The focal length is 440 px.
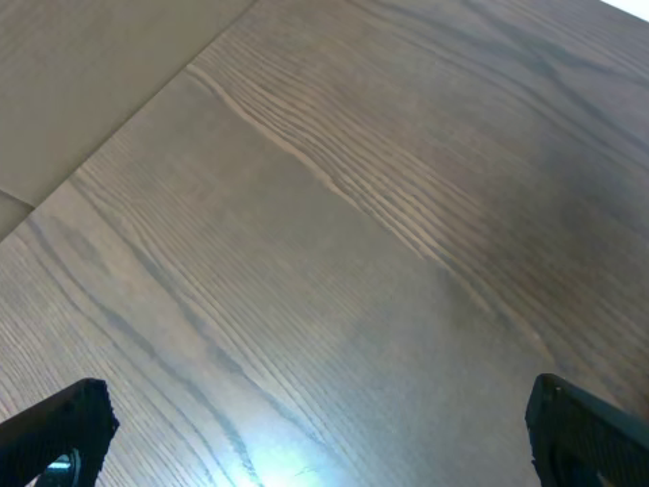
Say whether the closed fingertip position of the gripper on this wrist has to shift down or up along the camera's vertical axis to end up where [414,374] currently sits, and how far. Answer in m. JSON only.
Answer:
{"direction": "down", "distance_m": 0.080}

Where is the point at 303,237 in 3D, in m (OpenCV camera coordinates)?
(-0.022, -0.006, 0.443)

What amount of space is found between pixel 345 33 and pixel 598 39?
27.1cm

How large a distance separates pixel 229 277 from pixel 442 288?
0.21 m

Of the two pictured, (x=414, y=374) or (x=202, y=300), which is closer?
(x=414, y=374)

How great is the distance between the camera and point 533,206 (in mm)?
421

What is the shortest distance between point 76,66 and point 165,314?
0.28m

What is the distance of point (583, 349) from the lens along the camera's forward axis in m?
0.38

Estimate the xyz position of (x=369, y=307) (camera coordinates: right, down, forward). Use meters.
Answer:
(0.042, 0.060, 0.411)

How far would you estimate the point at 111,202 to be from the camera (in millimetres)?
490

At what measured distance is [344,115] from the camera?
0.48m

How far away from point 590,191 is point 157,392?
17.78 inches

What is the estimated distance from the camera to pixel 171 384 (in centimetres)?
41.4

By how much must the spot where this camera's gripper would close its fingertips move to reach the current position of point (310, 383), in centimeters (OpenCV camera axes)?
(-0.9, 9.3, 30.1)

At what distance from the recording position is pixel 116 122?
1.714 ft

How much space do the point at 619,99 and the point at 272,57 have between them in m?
0.37

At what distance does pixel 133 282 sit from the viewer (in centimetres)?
45.4

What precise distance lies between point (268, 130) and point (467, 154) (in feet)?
0.70

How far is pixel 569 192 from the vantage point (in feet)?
1.38

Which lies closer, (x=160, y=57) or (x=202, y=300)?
(x=202, y=300)

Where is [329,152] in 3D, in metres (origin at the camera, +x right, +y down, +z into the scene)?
(0.005, -0.097, 0.470)

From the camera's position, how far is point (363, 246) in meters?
0.43

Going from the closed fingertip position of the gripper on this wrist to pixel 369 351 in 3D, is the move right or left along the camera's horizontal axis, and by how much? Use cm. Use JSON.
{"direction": "right", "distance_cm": 4.5}

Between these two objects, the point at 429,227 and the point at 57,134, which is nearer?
the point at 429,227

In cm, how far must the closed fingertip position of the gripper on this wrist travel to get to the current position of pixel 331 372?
31.3

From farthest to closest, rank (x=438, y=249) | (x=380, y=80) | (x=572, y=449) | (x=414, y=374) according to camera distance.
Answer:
(x=380, y=80) → (x=438, y=249) → (x=414, y=374) → (x=572, y=449)

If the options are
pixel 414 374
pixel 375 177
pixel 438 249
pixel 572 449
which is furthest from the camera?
pixel 375 177
